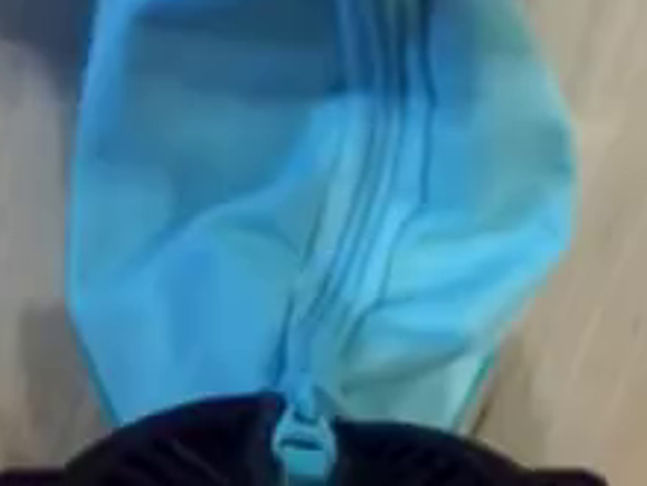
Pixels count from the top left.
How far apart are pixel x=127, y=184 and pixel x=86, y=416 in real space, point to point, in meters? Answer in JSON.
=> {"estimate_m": 0.105}
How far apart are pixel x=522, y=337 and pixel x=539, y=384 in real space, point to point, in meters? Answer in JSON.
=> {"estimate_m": 0.018}
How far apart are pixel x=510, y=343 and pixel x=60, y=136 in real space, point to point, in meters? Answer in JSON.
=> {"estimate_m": 0.146}
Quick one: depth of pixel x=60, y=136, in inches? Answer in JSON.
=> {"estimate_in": 11.5}
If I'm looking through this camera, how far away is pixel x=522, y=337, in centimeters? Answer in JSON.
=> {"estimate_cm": 33.0}
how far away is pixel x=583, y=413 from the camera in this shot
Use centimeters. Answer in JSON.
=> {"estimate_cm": 34.2}
